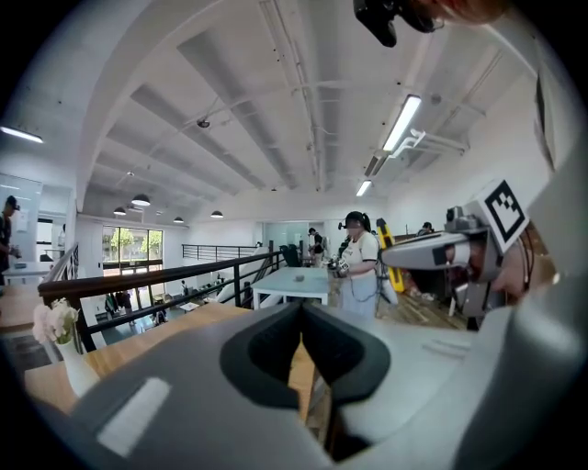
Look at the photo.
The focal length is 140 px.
depth of pixel (359, 197)	5.38 meters
pixel (412, 293) compared to pixel (332, 214), nearer	Pixel (412, 293)
measured distance pixel (359, 197) to pixel (395, 271)	5.99 meters
depth reading for pixel (318, 138)	2.58 meters
pixel (315, 158) behind pixel (395, 271) (depth)	3.14 meters
pixel (176, 189) distance from lens	4.43 meters
